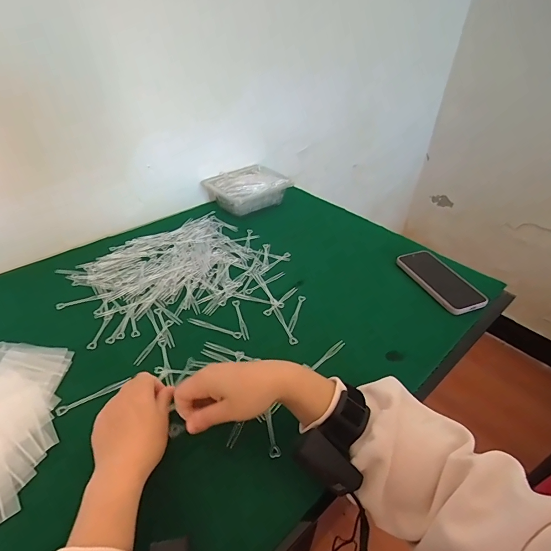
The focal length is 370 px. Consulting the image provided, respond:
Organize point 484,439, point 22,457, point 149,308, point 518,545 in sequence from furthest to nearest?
point 484,439, point 149,308, point 22,457, point 518,545

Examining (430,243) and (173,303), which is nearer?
(173,303)

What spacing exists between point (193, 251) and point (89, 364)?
26.8cm

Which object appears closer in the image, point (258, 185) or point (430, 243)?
point (258, 185)

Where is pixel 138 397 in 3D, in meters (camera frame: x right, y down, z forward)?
(-0.142, 0.126, 0.379)

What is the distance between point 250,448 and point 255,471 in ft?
0.090

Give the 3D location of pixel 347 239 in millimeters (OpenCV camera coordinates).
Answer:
(147, -74, 753)

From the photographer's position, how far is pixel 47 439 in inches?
15.62

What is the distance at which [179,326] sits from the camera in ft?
1.790

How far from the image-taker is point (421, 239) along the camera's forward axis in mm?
1716

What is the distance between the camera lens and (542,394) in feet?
4.282

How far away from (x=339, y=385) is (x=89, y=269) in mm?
478

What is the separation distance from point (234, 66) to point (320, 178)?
1.443 ft

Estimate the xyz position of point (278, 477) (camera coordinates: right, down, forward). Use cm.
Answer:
(0.4, 25.5, 46.2)

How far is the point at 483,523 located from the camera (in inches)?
11.91

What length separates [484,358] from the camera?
1422mm

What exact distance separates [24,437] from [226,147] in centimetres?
66.6

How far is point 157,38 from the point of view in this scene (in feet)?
2.331

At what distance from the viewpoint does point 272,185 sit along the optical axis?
79.8cm

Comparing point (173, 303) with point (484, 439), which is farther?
point (484, 439)

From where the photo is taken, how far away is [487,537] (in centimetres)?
29.7

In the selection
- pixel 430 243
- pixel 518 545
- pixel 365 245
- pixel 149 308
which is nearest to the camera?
pixel 518 545

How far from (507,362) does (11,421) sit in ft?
5.163
